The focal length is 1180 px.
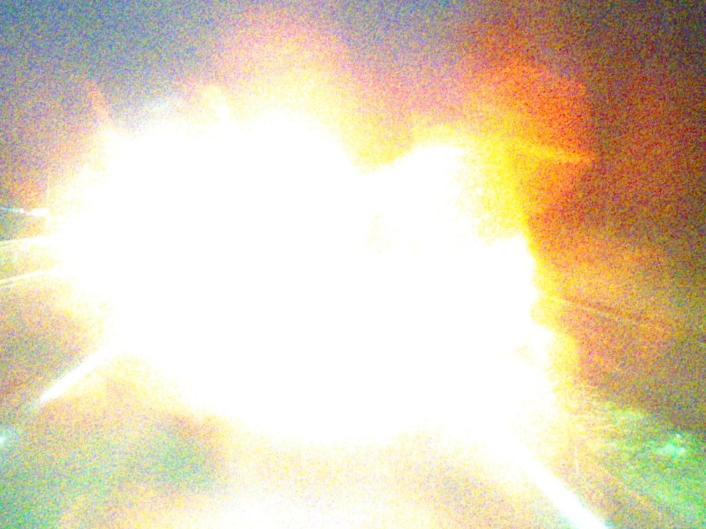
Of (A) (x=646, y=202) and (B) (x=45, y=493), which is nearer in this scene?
(B) (x=45, y=493)

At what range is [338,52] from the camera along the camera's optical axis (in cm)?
717

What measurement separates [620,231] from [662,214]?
434 centimetres

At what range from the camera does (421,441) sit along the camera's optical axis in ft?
25.0

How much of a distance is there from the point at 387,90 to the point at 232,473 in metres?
2.41

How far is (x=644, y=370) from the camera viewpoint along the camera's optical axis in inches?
455

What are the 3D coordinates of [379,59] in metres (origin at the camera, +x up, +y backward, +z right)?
(1.19, -7.17, 0.16)

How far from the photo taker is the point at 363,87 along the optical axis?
7201 millimetres

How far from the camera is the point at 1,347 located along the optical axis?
13101mm

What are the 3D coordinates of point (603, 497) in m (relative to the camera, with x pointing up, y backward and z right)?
(-1.33, -7.18, 1.50)

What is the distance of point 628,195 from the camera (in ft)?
99.1

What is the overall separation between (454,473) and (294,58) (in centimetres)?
260

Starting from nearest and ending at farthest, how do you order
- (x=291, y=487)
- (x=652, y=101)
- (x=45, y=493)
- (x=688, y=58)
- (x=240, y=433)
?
1. (x=45, y=493)
2. (x=291, y=487)
3. (x=240, y=433)
4. (x=688, y=58)
5. (x=652, y=101)

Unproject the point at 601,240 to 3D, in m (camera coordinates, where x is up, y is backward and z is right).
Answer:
(0.63, -31.61, 6.61)

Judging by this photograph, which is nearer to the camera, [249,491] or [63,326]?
[249,491]

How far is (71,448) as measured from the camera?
26.1 feet

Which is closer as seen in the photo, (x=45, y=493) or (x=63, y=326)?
(x=45, y=493)

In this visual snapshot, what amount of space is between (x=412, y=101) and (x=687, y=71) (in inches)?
847

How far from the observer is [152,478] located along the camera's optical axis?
7.04 m

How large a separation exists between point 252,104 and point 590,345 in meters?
7.44

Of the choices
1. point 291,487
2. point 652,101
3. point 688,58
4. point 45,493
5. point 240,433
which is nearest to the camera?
point 45,493

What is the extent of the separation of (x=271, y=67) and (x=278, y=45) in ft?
0.48

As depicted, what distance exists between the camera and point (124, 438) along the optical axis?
766 centimetres
